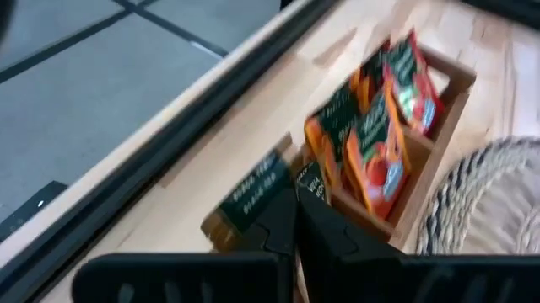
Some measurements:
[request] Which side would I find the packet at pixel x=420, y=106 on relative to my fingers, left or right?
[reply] Right.
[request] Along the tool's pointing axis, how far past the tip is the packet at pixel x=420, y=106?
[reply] 10.9 centimetres.
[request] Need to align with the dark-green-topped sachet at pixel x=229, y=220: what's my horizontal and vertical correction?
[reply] 2.9 centimetres to the left, 1.4 centimetres down.
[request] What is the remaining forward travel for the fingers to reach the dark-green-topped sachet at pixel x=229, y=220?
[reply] 0.9 centimetres.
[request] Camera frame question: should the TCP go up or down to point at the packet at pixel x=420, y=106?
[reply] Up.
